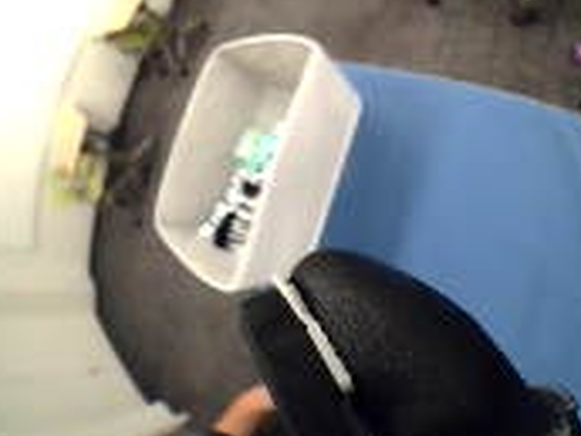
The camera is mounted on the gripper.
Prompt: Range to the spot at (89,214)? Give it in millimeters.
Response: ~2790 millimeters

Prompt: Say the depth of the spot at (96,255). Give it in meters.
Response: ~3.026 meters

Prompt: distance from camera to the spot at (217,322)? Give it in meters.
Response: ~1.774 meters

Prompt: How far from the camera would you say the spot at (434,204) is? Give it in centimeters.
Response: ~37.2 centimeters

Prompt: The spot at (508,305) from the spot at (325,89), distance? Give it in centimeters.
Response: ~41.2 centimeters

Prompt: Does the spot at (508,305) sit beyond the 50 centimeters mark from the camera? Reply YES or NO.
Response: NO

